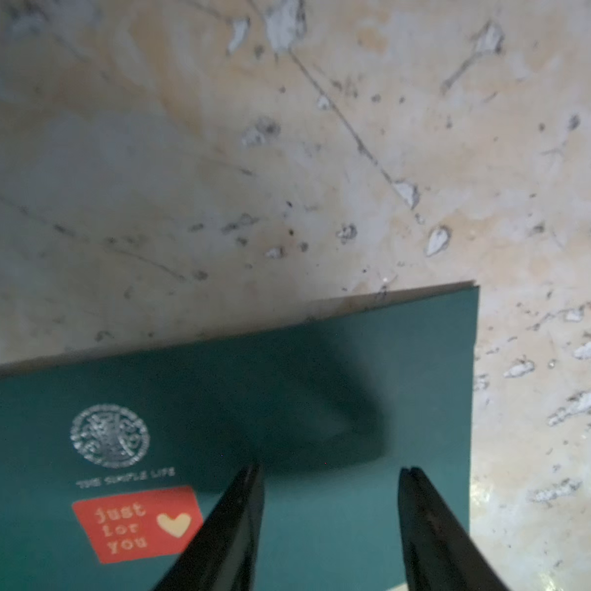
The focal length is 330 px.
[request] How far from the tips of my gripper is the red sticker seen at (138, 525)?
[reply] I estimate 6.8 cm.
